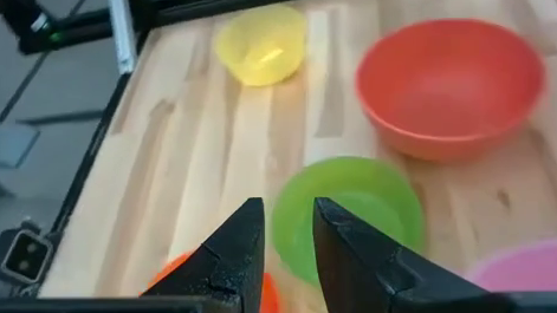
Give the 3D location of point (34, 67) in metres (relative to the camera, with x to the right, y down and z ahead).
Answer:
(-1.529, -0.557, 2.324)

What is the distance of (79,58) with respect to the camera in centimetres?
225.4

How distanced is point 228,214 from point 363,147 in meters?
0.153

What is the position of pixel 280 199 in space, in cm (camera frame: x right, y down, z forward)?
(0.2, 4.0, 36.8)

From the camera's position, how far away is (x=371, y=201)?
0.359m

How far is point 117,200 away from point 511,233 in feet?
1.277

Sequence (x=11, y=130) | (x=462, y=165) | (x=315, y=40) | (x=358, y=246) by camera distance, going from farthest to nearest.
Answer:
1. (x=11, y=130)
2. (x=315, y=40)
3. (x=462, y=165)
4. (x=358, y=246)

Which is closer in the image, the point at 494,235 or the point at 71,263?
the point at 494,235

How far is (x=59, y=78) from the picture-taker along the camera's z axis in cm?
218.0

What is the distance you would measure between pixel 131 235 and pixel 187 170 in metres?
0.092

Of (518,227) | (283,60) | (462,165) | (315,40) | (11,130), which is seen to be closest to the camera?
(518,227)

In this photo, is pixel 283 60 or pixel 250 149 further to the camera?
pixel 283 60

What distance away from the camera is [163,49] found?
1.977 feet

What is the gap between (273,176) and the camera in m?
0.403

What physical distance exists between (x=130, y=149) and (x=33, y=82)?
221.0 centimetres

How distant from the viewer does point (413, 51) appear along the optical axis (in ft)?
1.285

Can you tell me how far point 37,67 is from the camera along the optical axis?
2315 mm

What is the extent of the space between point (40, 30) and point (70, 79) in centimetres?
165.8

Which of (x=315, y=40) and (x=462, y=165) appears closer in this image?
(x=462, y=165)

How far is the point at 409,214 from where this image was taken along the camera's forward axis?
0.338m

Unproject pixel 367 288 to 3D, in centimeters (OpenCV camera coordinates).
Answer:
(1.6, 2.4, 7.2)

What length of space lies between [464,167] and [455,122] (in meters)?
0.048

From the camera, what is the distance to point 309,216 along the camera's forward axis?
1.186 ft
